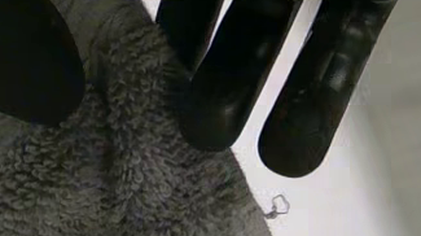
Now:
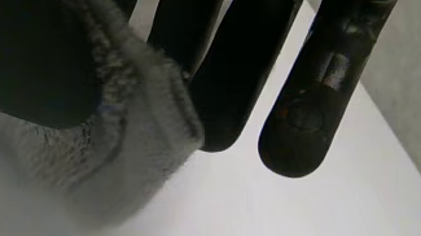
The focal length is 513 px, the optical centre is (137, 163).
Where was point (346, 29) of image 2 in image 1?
on the gripper
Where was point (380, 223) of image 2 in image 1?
out of view
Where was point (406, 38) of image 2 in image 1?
out of view
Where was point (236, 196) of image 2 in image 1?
out of view
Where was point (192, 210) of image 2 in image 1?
out of view
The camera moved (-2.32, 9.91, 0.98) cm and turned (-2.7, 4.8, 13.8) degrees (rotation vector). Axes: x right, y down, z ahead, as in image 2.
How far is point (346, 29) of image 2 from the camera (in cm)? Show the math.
Match in image 1: it moves with the camera, so can't triangulate
Depth by eye ≈ 11.5 cm
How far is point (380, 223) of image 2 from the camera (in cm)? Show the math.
Match in image 1: out of view, so can't triangulate
Depth by eye ≈ 44.1 cm
